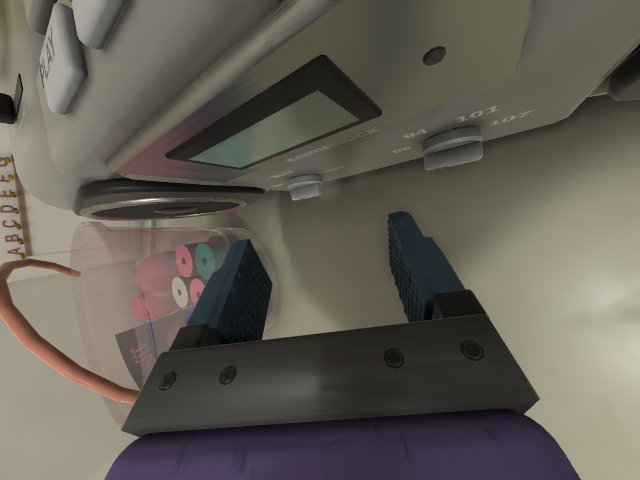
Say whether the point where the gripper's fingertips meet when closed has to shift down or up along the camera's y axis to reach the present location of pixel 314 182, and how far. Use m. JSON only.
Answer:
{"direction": "up", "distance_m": 0.043}

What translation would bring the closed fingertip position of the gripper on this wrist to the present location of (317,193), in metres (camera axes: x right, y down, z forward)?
(-0.003, -0.036, 0.015)

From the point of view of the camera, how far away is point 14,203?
11.01 inches

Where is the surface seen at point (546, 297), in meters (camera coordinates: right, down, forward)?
(0.123, 0.031, 0.128)

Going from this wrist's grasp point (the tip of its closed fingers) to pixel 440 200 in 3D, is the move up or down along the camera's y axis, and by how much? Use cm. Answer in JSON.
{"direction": "up", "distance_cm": 3.3}

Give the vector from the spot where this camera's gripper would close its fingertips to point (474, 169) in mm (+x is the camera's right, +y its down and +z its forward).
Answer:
(90, -49, 8)

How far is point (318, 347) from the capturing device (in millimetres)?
63

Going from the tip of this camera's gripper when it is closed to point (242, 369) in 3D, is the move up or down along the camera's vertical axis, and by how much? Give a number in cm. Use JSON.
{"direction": "down", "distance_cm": 2.7}

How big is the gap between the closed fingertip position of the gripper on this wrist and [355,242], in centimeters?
6.3

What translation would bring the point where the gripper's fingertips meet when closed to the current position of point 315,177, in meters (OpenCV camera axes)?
(-0.005, -0.046, 0.013)

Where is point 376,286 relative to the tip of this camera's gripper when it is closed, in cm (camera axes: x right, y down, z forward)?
(4.2, 2.9, 5.1)

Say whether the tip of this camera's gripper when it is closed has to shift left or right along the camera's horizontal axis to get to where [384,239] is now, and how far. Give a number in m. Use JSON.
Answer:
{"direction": "right", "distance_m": 0.046}

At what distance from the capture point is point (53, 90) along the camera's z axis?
2.42 inches

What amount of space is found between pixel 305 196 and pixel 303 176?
1.4 centimetres

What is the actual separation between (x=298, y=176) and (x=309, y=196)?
0.015 metres

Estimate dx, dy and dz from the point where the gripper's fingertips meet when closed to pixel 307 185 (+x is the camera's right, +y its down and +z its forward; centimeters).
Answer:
(-1.0, -4.2, 1.8)

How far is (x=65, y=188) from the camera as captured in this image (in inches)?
5.22

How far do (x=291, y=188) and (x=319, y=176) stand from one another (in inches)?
0.79

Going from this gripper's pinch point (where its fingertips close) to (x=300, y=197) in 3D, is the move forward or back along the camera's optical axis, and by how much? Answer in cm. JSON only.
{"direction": "forward", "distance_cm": 2.2}

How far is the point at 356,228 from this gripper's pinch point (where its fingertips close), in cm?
6.4
